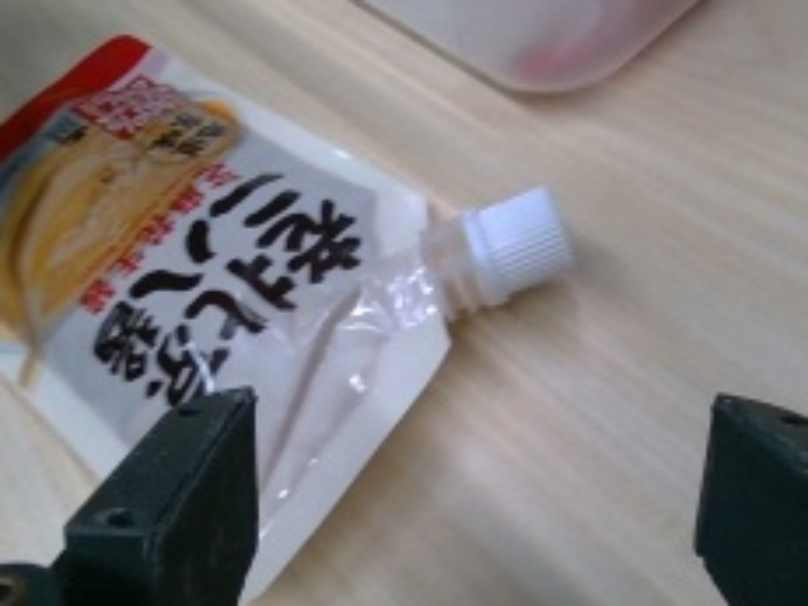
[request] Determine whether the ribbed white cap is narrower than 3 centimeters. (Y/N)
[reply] Y
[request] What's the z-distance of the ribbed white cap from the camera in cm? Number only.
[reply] 14.9
